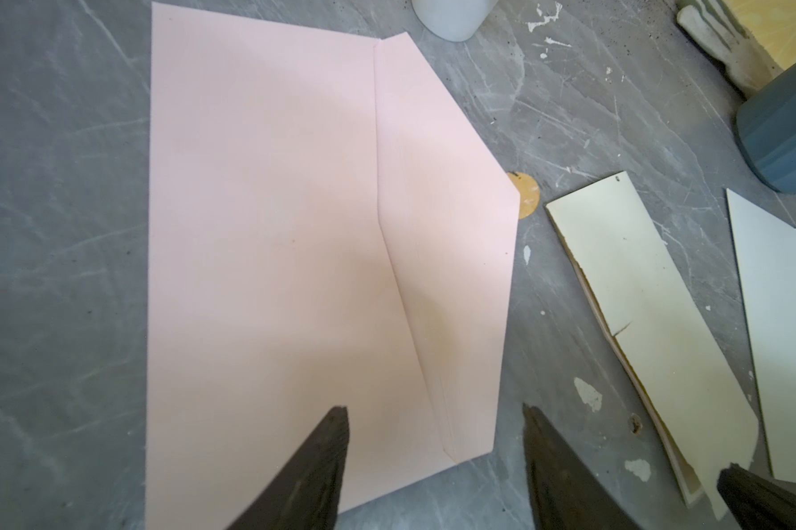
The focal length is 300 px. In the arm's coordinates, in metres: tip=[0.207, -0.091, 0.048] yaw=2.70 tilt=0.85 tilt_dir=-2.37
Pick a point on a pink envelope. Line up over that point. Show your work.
Pink envelope: at (334, 199)
Where the gripper would land: (396, 405)
Offset right in the image ≈ -0.034 m
Offset up in the image ≈ 0.089 m
Image right, in the arm's axes = (cos(yaw), sin(yaw)) = (cos(2.70), sin(2.70)) = (-0.904, 0.427)
Image up, in the arm's axes = (-sin(yaw), cos(yaw)) = (-0.427, -0.904)
Move = offset right × image right + offset up × image up = -0.034 × (-0.904, 0.427) + 0.089 × (-0.427, -0.904) = (-0.007, -0.095) m
Goal = tip + move = (0.207, -0.091) + (-0.007, -0.095) = (0.200, -0.186) m
Length of the move = √((-0.007)² + (-0.095)²) = 0.095 m
Lined up already (within 0.02 m)? 0.095 ≥ 0.02, so no
